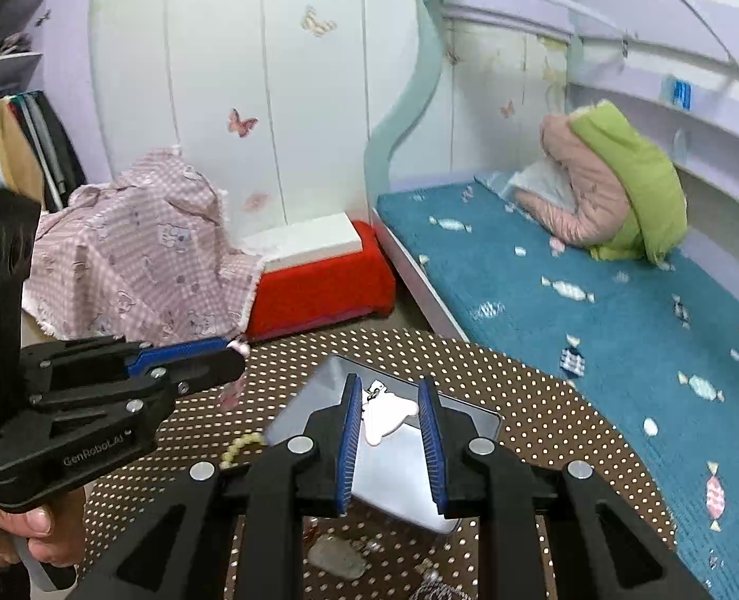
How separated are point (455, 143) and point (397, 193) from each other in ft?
1.225

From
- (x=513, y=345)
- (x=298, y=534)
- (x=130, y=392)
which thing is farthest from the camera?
(x=513, y=345)

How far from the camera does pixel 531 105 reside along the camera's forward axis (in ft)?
4.219

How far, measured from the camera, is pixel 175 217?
867 millimetres

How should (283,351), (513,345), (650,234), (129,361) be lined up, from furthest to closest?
1. (650,234)
2. (513,345)
3. (283,351)
4. (129,361)

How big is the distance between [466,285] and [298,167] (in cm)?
86.7

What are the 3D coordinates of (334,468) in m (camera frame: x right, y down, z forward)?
(-0.009, 0.040, 0.069)

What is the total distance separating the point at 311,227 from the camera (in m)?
1.342

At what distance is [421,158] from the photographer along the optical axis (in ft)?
4.476

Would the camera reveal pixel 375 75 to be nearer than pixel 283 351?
No

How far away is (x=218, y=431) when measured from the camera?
280 millimetres

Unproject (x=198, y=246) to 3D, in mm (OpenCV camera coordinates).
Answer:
(-553, -172, 936)

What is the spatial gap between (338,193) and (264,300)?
0.575 meters

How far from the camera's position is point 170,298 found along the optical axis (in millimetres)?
854

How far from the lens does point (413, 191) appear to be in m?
1.417

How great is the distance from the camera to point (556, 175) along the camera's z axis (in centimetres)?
104.0

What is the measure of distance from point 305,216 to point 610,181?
123.5cm

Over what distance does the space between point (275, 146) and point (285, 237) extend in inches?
15.27

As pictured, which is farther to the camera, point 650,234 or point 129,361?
point 650,234

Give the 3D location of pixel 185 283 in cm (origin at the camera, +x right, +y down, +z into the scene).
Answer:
(-59.7, -5.3, 93.2)

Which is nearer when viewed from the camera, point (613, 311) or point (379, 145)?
point (613, 311)

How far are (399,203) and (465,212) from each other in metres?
0.281

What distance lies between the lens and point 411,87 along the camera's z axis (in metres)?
1.151
